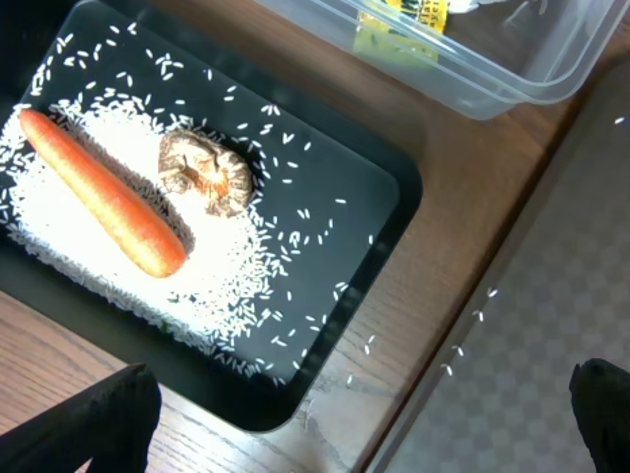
How far in the gripper's pointing direction does the black tray seen at (4, 52) lie beyond the fingertips? Give it in cm. -> 21.8 centimeters forward.
If the gripper were to line up with the carrot seen at (139, 231), would it shift left or right? -> Left!
If we only count the gripper's forward direction, how far is the carrot seen at (139, 231) from the fingertips? Give it in cm. -> The carrot seen at (139, 231): 16.3 centimeters.
lateral/vertical alignment correction for the black tray seen at (4, 52)
Give it in cm. -> It needs 22.4 centimeters left and 5.3 centimeters up.
